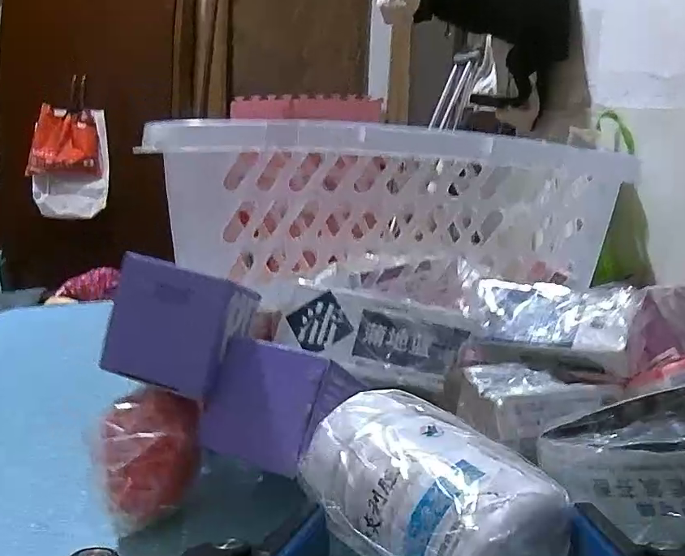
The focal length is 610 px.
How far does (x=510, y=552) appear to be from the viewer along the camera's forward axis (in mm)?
117

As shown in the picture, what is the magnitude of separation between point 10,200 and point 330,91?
155.9cm

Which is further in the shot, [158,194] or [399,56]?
[399,56]

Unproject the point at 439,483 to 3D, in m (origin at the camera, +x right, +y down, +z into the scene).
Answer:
(0.022, 0.046, 0.131)

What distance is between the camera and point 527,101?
4.723ft

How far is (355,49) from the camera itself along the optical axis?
9.370 feet

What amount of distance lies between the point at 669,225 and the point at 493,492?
106.5 centimetres

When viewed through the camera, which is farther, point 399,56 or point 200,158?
point 399,56

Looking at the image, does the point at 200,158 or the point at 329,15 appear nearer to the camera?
the point at 200,158

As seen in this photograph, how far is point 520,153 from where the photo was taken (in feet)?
0.957

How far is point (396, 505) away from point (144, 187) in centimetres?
239.5

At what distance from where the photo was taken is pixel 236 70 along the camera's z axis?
9.052 ft

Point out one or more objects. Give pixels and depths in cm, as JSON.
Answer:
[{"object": "white lattice basket", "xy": [396, 191], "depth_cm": 30.3}, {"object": "white plastic-wrapped bottle", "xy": [437, 501], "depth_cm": 12.7}]

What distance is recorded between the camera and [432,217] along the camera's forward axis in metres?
0.310

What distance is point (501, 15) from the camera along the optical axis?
1.277 meters

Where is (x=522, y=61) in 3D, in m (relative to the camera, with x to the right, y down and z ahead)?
(0.408, -0.535, 1.352)

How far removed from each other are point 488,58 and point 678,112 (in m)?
0.631

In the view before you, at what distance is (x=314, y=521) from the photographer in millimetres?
127
